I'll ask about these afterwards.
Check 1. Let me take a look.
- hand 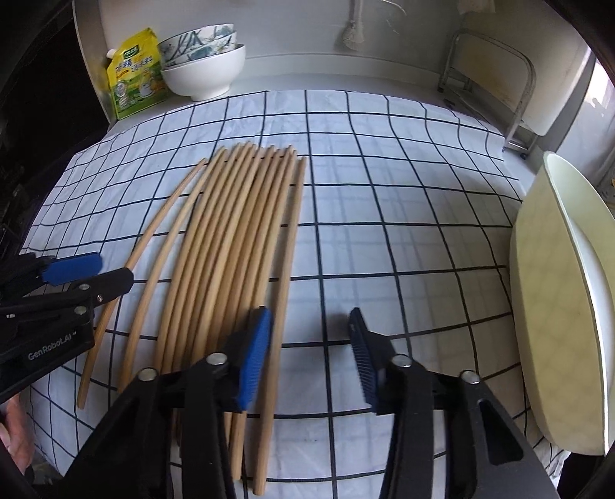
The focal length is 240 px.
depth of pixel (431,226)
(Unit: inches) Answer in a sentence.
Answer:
The distance between the lens and pixel (431,226) is 6.3 in.
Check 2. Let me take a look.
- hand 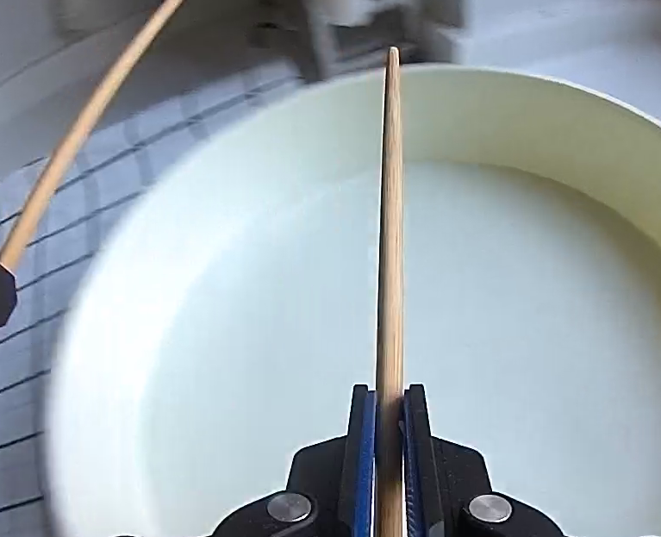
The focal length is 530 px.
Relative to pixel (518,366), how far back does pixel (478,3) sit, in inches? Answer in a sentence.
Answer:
Relative to pixel (518,366), pixel (478,3) is further back by 4.7 in.
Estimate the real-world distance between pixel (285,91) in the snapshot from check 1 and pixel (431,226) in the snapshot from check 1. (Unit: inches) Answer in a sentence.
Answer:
Measured in 3D, the distance from pixel (285,91) in the snapshot from check 1 to pixel (431,226) in the snapshot from check 1 is 8.6 in.
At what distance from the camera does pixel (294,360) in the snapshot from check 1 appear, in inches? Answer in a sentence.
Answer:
Seen from the camera, pixel (294,360) in the snapshot from check 1 lies at a depth of 4.6 in.
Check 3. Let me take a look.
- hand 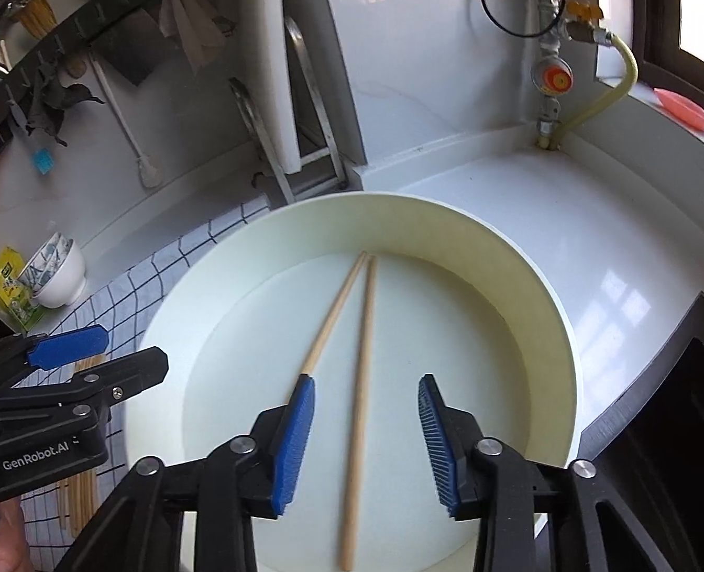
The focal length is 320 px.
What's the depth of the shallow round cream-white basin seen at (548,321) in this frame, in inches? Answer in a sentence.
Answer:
The picture puts the shallow round cream-white basin seen at (548,321) at a depth of 6.4 in.
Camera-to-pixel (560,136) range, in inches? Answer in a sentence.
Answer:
Pixel (560,136) appears at a camera distance of 14.1 in.
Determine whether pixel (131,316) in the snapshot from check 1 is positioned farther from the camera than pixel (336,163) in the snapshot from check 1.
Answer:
no
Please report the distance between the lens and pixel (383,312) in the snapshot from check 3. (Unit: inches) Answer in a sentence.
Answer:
Pixel (383,312) in the snapshot from check 3 sits 9.5 in from the camera.
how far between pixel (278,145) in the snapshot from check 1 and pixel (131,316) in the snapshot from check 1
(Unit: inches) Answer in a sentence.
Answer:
Measured in 3D, the distance from pixel (278,145) in the snapshot from check 1 to pixel (131,316) in the snapshot from check 1 is 7.5 in.
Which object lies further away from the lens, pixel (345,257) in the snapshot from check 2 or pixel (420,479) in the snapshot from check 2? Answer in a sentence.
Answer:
Between pixel (345,257) in the snapshot from check 2 and pixel (420,479) in the snapshot from check 2, the more distant from the lens is pixel (345,257) in the snapshot from check 2.
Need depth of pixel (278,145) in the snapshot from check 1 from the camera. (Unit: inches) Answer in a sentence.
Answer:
Measured from the camera, pixel (278,145) in the snapshot from check 1 is 8.0 in away.
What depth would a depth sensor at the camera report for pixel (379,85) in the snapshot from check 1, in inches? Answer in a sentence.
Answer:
Seen from the camera, pixel (379,85) in the snapshot from check 1 lies at a depth of 12.3 in.
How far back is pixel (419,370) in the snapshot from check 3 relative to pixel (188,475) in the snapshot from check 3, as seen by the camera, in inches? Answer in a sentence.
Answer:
How much farther pixel (419,370) in the snapshot from check 3 is than pixel (188,475) in the snapshot from check 3 from the camera: 5.6 in.
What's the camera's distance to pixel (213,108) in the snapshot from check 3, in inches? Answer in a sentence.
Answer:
Measured from the camera, pixel (213,108) in the snapshot from check 3 is 17.5 in away.
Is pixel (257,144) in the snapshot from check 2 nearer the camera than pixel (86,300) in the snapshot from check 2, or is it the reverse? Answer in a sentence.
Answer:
From the camera's viewpoint, the closer of pixel (257,144) in the snapshot from check 2 and pixel (86,300) in the snapshot from check 2 is pixel (86,300) in the snapshot from check 2.
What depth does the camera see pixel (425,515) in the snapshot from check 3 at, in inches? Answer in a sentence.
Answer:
The camera is separated from pixel (425,515) in the snapshot from check 3 by 5.8 in.
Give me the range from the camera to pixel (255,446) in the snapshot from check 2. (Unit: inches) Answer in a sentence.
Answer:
The camera depth at pixel (255,446) in the snapshot from check 2 is 8.2 in.
